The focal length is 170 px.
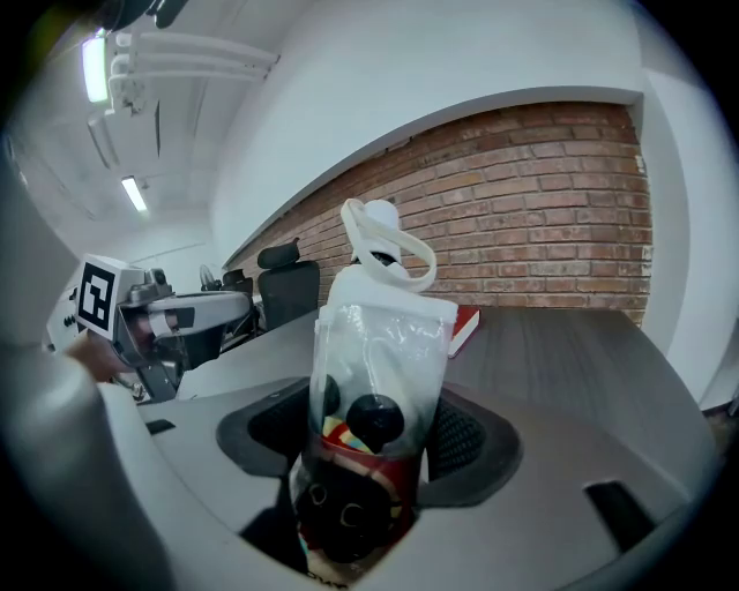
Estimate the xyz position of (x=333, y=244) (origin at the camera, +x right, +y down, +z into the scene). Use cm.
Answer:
(-21.7, -31.8, 110.0)

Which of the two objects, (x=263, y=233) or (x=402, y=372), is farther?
(x=263, y=233)

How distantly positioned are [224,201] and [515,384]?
3479mm

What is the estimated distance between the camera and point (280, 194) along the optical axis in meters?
1.074

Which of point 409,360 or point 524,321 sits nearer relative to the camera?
point 409,360

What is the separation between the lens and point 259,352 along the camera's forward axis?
54.2 centimetres

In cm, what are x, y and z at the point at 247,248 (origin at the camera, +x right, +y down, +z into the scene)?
(-175.6, -65.3, 224.8)

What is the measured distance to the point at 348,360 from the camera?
63 millimetres

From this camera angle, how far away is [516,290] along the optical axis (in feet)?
1.795

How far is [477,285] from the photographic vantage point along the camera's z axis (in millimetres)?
643

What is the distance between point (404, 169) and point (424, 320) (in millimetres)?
840

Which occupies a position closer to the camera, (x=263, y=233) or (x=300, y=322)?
(x=300, y=322)

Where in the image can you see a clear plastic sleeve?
(381, 330)

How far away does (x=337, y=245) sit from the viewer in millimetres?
1073

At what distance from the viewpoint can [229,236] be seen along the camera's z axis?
2280 millimetres

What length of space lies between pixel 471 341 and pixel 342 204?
0.939 metres

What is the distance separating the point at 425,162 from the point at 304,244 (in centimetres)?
102.8

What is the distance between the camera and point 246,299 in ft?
0.523
